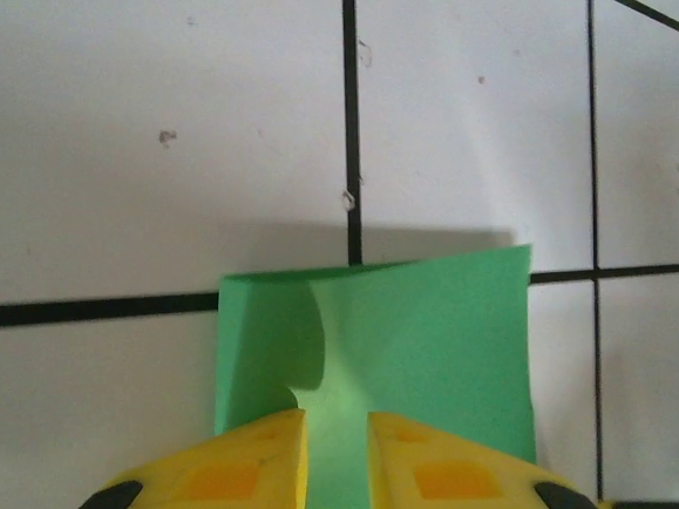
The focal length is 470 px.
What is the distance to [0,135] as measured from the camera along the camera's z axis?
0.072 m

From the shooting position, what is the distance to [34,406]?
0.074 m

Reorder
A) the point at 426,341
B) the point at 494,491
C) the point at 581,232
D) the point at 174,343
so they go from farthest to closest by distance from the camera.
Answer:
the point at 581,232 → the point at 426,341 → the point at 174,343 → the point at 494,491

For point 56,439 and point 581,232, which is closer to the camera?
point 56,439

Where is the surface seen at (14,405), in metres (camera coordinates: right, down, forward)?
(-0.052, 0.024, 0.072)

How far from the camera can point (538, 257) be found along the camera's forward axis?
0.144 meters

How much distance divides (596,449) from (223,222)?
0.150 metres

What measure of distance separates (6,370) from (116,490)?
2.9 centimetres

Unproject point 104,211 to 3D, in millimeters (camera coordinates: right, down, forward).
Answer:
(-41, -8, 80)

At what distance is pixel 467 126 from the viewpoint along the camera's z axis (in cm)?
12.9

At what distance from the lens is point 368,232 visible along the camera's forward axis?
110 millimetres

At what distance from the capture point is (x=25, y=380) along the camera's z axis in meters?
0.073

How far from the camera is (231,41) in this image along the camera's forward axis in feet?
0.306

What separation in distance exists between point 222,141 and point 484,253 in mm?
77

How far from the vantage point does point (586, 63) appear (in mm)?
160

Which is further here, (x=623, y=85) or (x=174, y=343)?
(x=623, y=85)

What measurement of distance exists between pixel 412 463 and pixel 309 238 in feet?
0.167

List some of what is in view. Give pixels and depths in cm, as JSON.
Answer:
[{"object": "sheet", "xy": [425, 334], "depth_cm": 11.8}]
